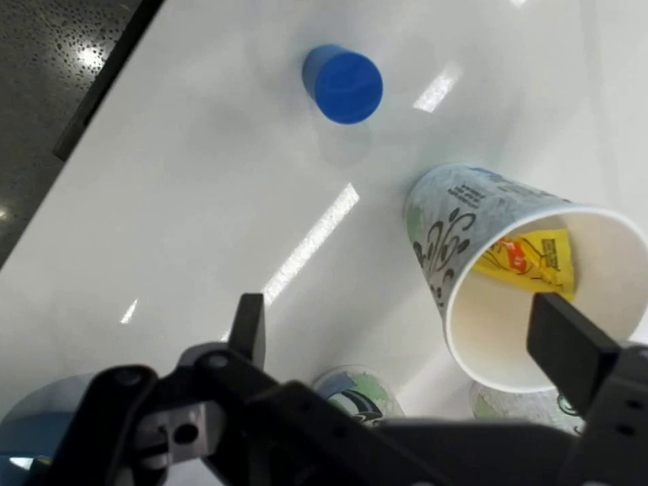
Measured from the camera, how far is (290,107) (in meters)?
0.268

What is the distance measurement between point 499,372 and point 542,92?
0.523ft

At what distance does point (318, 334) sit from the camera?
1.105 feet

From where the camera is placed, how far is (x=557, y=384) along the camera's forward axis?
0.145 metres

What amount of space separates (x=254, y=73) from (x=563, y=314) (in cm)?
19.1

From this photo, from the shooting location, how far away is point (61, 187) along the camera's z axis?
0.894 feet

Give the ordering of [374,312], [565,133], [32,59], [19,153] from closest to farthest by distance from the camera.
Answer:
[565,133] < [374,312] < [32,59] < [19,153]

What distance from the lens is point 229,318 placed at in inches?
12.69

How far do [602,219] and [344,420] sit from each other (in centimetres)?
16.7

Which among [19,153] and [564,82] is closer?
[564,82]

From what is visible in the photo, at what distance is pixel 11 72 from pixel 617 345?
46.77 inches

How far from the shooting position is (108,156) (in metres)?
0.268

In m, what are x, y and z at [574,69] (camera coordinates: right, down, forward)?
(0.137, -0.096, 0.278)

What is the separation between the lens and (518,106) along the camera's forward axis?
28.3 centimetres

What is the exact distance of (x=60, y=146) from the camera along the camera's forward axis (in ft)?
1.245

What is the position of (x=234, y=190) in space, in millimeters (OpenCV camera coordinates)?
(-52, -31, 285)

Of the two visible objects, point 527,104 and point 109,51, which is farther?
point 109,51

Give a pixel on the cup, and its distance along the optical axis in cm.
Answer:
(446, 229), 22.9 cm

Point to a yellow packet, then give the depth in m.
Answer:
[541,260], 0.260 m
